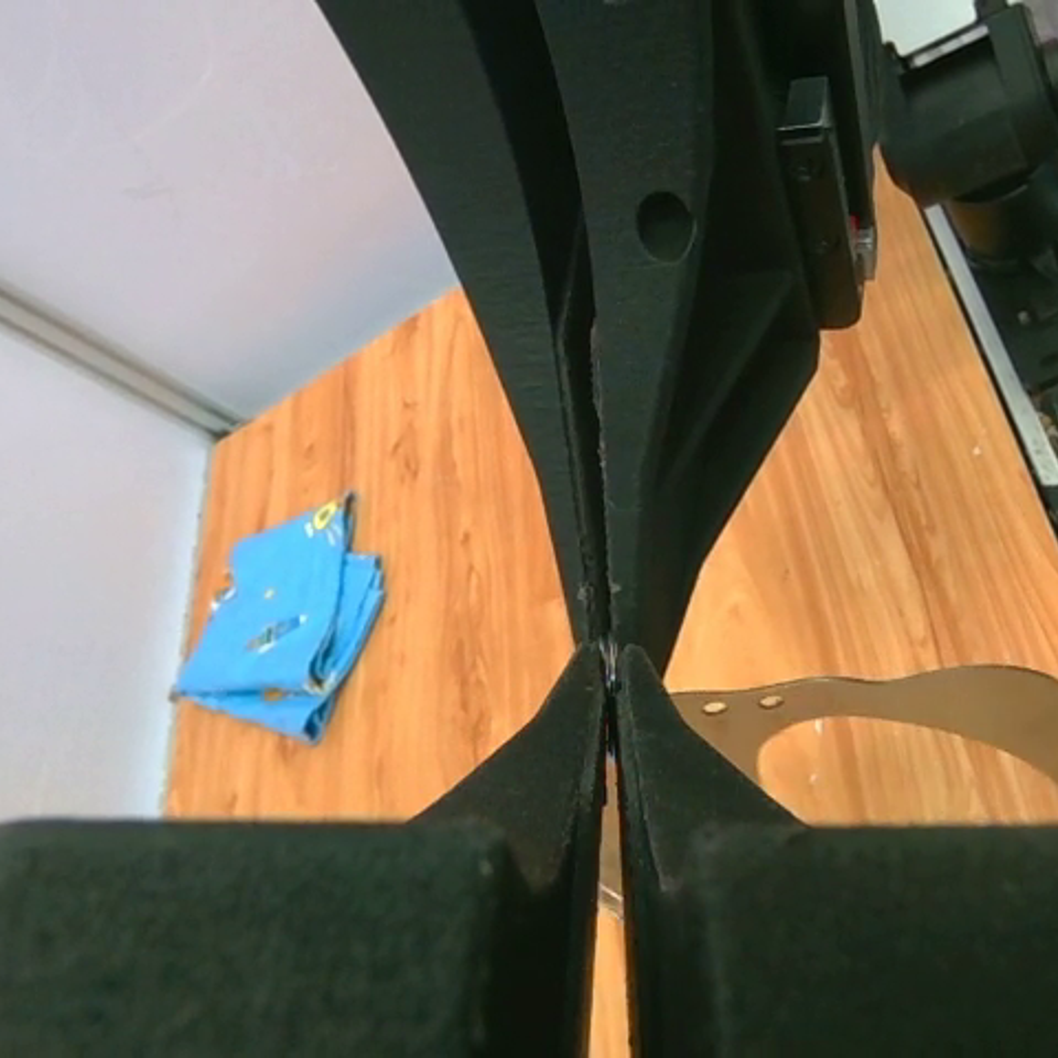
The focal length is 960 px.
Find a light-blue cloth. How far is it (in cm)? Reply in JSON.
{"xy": [272, 660], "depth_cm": 73.3}
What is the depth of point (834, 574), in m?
0.513
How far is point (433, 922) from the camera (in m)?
0.033
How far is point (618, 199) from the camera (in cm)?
12.8
